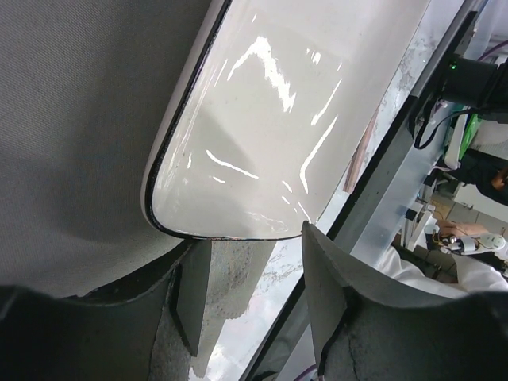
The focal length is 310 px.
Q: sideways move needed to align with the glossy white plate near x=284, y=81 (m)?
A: 0.016 m right
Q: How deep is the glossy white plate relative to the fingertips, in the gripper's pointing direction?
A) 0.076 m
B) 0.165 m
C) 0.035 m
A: A
